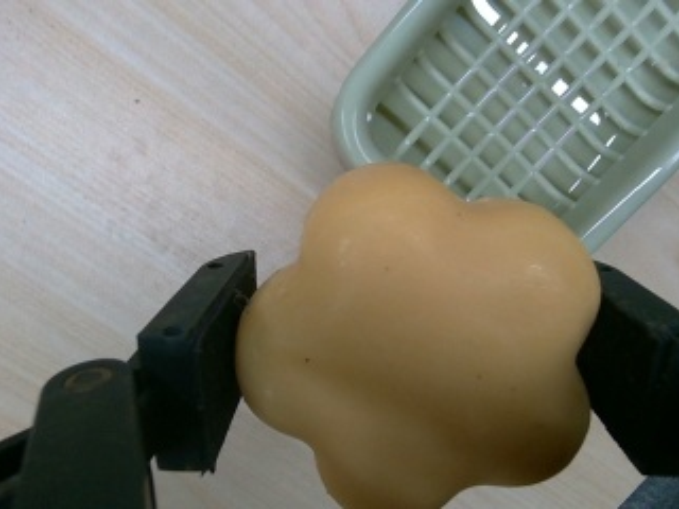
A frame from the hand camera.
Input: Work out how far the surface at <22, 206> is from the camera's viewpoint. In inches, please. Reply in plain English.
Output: From where the picture was taken, the surface at <22, 206> is about 6 in away.
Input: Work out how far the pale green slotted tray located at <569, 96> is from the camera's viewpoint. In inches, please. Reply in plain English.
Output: From where the picture was taken, the pale green slotted tray located at <569, 96> is about 6 in away.
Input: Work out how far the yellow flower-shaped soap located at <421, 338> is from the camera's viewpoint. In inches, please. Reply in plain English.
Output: From where the picture was taken, the yellow flower-shaped soap located at <421, 338> is about 3 in away.
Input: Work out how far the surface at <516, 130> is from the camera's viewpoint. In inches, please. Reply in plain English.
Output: From where the picture was taken, the surface at <516, 130> is about 6 in away.
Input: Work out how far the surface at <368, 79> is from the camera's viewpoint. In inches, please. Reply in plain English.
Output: From where the picture was taken, the surface at <368, 79> is about 5 in away.
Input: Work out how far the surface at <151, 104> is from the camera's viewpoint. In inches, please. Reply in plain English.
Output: From where the picture was taken, the surface at <151, 104> is about 6 in away.
